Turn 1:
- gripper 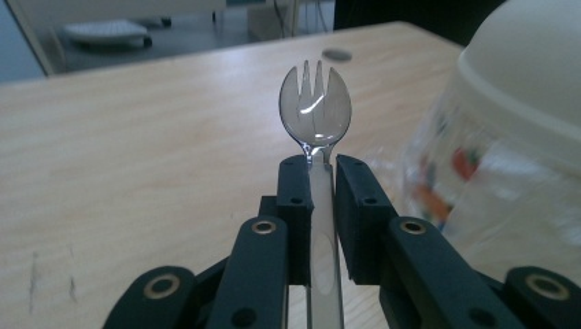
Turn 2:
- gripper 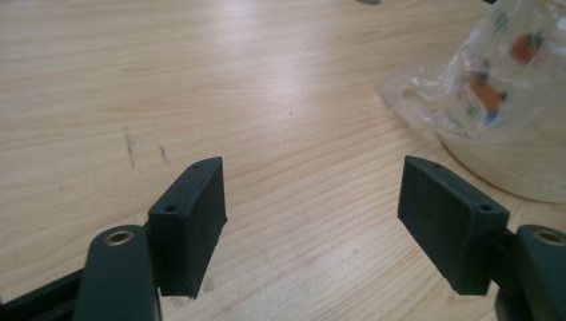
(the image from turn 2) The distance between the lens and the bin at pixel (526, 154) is 19.3 centimetres.
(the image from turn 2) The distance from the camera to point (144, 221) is 17.3 centimetres.
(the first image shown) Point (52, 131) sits 29.2 centimetres from the camera.
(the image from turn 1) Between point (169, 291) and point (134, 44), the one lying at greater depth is point (134, 44).
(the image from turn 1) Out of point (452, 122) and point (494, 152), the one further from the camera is point (452, 122).
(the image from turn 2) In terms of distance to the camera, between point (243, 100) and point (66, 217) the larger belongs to point (243, 100).
